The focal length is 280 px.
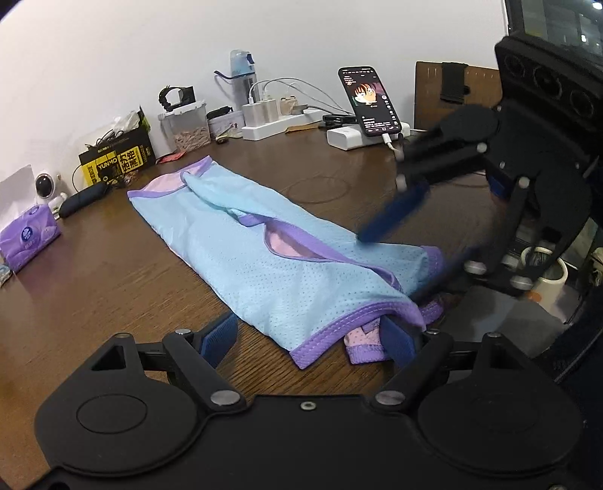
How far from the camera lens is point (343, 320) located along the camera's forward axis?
0.456 feet

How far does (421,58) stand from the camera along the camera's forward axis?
919 millimetres

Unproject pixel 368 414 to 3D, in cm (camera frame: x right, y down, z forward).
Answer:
(1.3, 3.7, 5.3)

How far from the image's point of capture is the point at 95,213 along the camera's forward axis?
1.385ft

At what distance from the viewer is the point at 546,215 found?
0.10m

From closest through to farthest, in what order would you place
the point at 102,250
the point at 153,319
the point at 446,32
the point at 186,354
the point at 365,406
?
1. the point at 365,406
2. the point at 186,354
3. the point at 153,319
4. the point at 102,250
5. the point at 446,32

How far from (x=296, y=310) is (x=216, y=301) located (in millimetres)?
70

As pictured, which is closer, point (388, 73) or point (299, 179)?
point (299, 179)

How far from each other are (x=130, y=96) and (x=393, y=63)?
106.5 centimetres

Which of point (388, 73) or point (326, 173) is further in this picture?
point (388, 73)

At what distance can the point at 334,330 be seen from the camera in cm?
13.9

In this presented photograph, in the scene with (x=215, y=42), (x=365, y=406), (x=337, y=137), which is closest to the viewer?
(x=365, y=406)

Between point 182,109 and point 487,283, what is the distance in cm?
71.2

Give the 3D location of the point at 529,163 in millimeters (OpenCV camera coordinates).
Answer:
(126, -47, 117)

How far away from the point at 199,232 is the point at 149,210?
15.0cm

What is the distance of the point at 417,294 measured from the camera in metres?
0.14

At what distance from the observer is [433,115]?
0.93 m

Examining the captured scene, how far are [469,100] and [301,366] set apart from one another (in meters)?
1.08

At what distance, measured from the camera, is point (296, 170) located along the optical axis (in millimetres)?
399

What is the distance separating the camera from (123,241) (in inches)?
11.89

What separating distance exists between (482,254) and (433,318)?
5.6 cm

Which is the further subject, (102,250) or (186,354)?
(102,250)

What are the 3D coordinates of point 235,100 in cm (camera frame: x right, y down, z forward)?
(-22.1, -44.6, 75.5)
